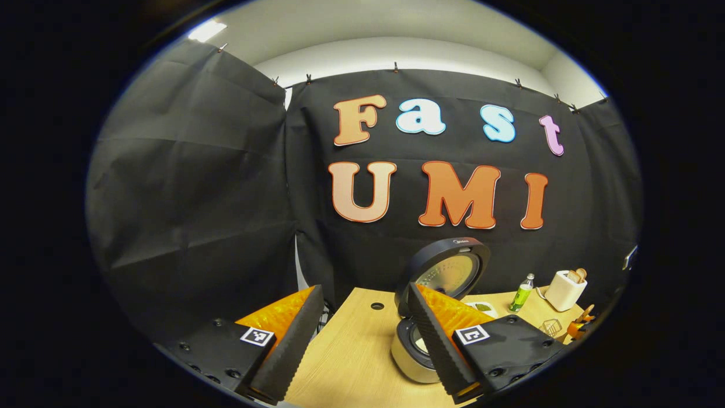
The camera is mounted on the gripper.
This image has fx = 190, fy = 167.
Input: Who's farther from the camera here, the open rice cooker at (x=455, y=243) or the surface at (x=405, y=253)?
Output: the surface at (x=405, y=253)
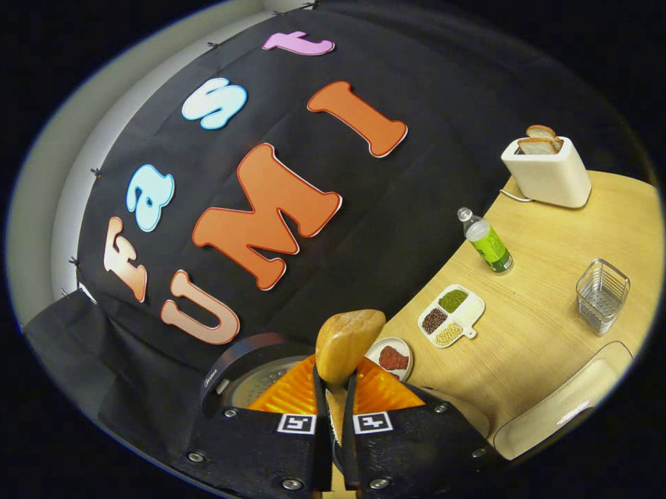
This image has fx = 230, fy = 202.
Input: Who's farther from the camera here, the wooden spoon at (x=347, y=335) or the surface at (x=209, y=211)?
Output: the surface at (x=209, y=211)
